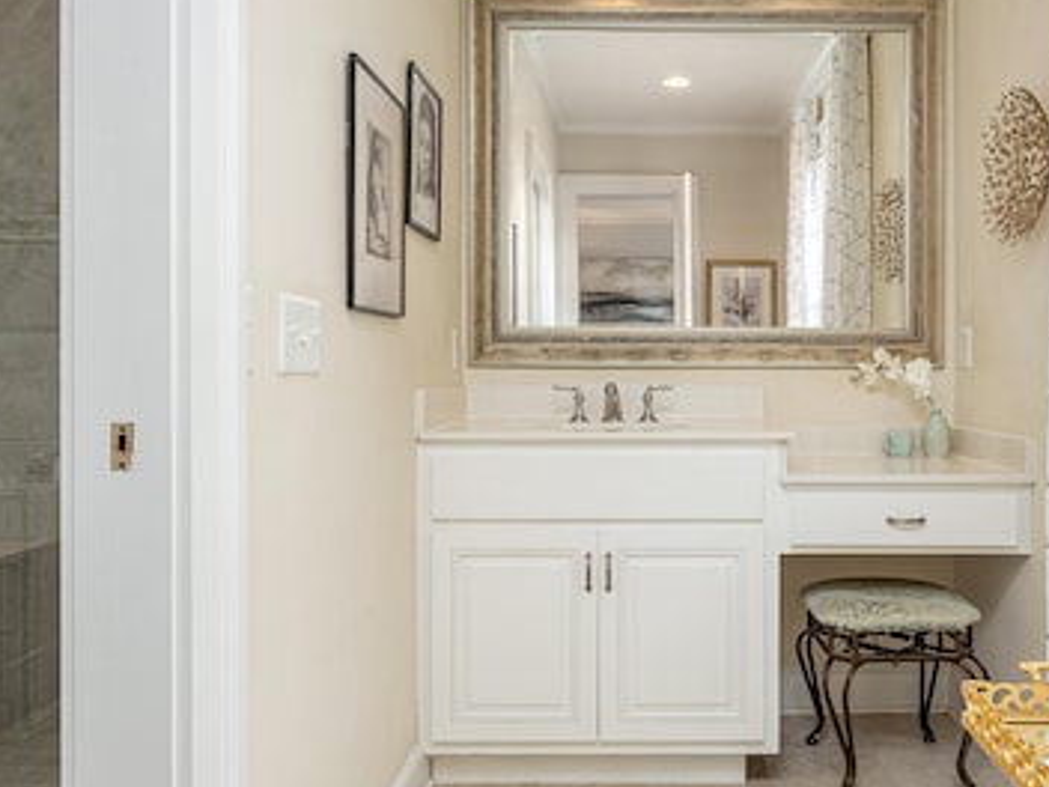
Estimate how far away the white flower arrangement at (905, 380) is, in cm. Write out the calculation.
Edge pixels: (854, 365), (947, 403)
Actual span ≈ 32.1 cm
Apparent span = √((947 − 854)² + (403 − 365)²) = 100 px
Focal length ≈ 920 px
Distance from the camera = focal length × actual span / apparent span = 920 × 32.1 / 100 = 295.3 cm
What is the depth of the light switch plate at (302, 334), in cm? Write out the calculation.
Edge pixels: (300, 295), (300, 375)
Actual span ≈ 13.5 cm
Apparent span = 375 − 295 = 80 px
Distance from the camera = focal length × actual span / apparent span = 920 × 13.5 / 80 = 155.2 cm
